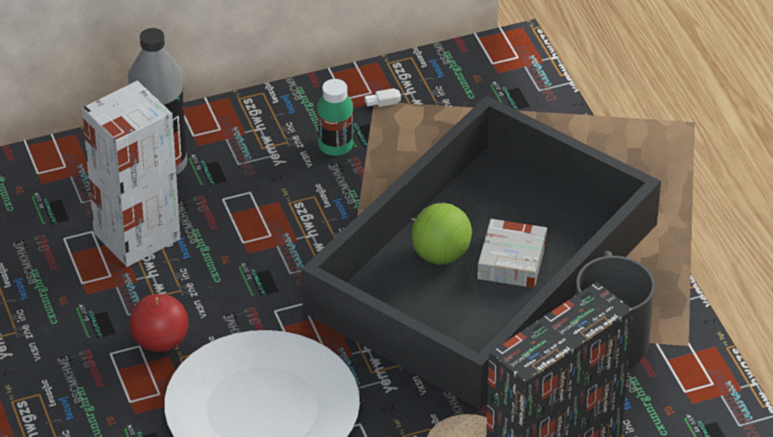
What's the camera depth reading for the plug at (384, 97) (m)? Digits only. Answer: 3.75
Distance, the surface at (234, 294) to the box at (131, 172) (m)? Digits only. Answer: 0.20
Judging from the image, how far is the bottle at (334, 118) from the plug at (384, 97) (m)? Digits only. Answer: 0.12
Is it the case that the surface at (544, 392) is closer to the camera than the bottle at (334, 118)? Answer yes or no. Answer: yes
